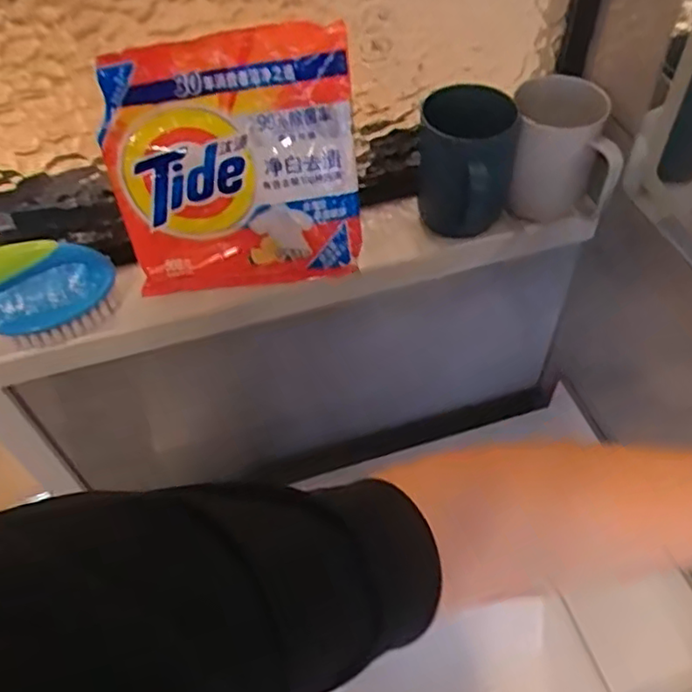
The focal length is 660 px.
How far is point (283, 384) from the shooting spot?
28.80 inches

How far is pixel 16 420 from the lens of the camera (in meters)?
0.592

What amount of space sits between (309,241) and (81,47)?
0.218m

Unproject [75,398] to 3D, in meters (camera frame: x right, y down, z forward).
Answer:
(-0.253, 0.049, 0.620)

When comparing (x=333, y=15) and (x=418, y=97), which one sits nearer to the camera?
(x=333, y=15)

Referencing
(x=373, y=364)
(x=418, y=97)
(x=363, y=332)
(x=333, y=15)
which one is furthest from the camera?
(x=373, y=364)

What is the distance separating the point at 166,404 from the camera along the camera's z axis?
0.690 m

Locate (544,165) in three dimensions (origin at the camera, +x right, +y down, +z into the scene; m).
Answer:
(0.168, -0.152, 0.559)

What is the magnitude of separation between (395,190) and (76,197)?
0.924 ft

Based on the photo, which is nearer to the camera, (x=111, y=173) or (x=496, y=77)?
(x=111, y=173)

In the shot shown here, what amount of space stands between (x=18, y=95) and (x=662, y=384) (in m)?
0.730

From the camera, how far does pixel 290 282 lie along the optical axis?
0.582 m

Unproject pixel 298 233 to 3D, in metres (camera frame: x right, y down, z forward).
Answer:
(-0.040, -0.094, 0.554)

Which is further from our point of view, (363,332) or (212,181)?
(363,332)

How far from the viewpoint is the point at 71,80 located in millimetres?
440

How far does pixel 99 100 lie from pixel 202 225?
130 mm

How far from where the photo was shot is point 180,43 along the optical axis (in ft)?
1.496

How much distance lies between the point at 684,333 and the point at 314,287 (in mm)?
449

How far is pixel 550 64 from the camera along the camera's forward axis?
590 mm

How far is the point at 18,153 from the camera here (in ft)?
1.572

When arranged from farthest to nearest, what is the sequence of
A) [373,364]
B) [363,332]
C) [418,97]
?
[373,364] → [363,332] → [418,97]

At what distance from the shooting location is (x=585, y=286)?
2.364ft

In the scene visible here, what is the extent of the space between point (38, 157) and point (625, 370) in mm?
662
